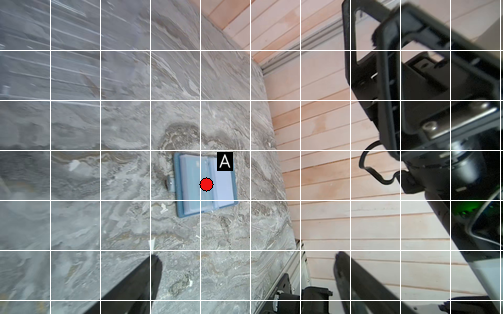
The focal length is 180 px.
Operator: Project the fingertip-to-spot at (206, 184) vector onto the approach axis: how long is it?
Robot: 0.22 m
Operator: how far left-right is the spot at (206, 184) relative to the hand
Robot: 0.07 m to the left
